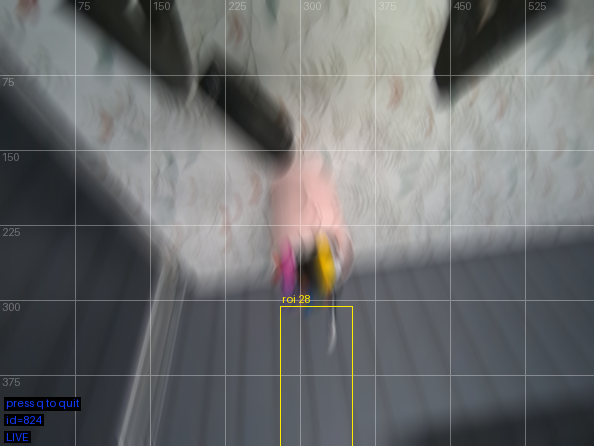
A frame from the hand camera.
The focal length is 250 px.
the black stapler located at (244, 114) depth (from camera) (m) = 0.222
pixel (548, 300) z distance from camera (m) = 0.446
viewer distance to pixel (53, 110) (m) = 0.248
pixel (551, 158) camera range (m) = 0.346
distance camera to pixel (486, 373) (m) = 0.385
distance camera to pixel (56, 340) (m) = 0.287
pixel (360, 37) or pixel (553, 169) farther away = pixel (553, 169)
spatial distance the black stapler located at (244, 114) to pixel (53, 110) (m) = 0.186
